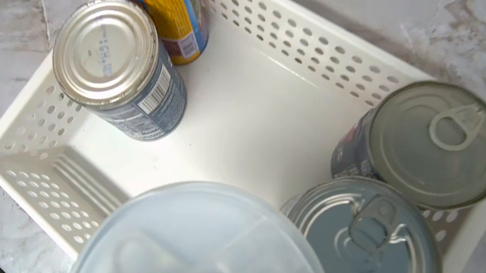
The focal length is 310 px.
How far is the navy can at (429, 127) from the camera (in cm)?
18.2
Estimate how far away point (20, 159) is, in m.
0.296
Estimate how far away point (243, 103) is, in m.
0.318
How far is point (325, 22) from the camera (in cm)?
23.7
